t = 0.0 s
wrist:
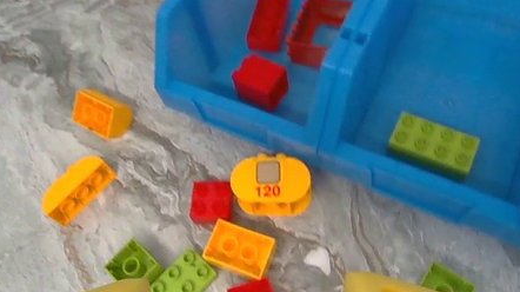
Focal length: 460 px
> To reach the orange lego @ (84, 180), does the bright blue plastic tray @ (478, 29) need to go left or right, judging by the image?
left
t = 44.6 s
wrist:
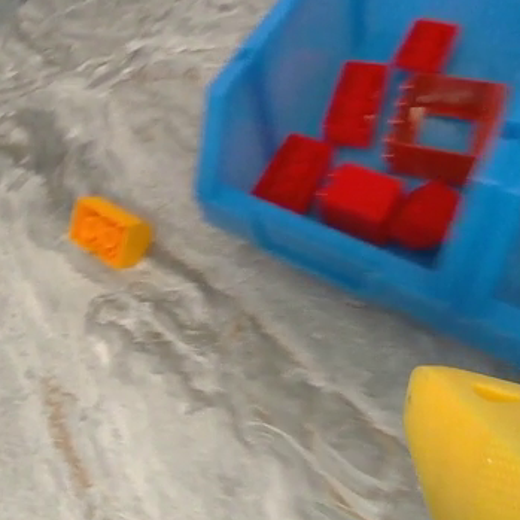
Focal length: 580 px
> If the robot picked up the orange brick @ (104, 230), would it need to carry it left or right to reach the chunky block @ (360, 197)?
right
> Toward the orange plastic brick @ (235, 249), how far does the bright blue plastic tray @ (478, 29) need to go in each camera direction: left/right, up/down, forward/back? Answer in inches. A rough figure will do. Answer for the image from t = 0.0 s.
left: 9 inches / down: 7 inches / back: 4 inches
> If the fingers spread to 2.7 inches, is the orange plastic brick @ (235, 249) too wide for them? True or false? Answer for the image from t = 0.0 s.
false
